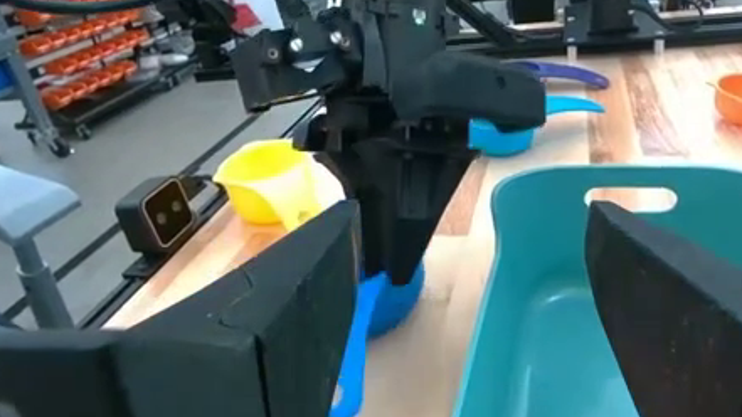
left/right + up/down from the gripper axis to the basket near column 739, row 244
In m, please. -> It's 0.152 m right and 0.098 m down.
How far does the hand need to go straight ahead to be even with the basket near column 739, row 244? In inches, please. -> About 5.7 in along the axis.
